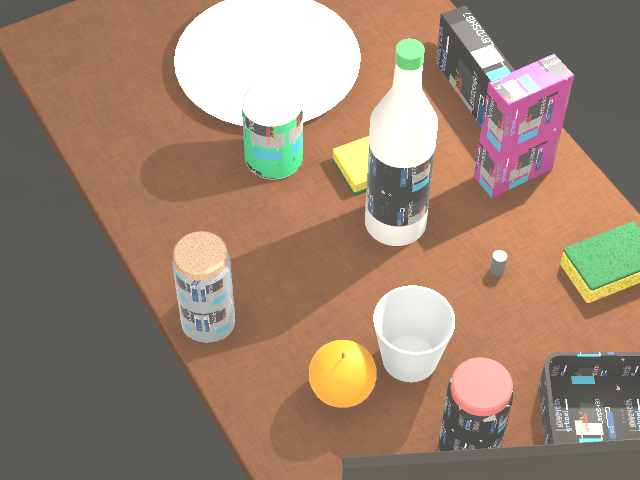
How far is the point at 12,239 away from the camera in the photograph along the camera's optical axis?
246.6 cm

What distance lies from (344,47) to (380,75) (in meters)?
0.063

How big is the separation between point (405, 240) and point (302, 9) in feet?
1.352

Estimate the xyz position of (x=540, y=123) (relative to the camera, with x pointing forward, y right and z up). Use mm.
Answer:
(1581, 263, 139)

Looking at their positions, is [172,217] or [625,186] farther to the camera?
[625,186]

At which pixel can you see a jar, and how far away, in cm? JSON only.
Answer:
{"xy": [476, 406], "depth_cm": 131.0}

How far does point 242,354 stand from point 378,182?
9.92 inches

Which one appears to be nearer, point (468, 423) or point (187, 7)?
point (468, 423)

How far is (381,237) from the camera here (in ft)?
5.261

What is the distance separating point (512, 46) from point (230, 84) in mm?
1150

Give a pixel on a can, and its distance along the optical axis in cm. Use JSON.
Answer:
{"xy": [273, 129], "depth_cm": 158.7}

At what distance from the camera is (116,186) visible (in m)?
1.661

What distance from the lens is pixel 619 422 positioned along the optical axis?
1466mm

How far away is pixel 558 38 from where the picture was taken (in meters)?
2.778

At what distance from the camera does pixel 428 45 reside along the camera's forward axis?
180.8 cm

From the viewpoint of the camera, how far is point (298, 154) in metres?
1.652

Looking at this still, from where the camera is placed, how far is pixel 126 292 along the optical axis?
2397 millimetres

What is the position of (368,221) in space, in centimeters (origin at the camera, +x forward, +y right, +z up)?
(160.6, 5.9, 2.2)

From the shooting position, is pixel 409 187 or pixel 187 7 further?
pixel 187 7
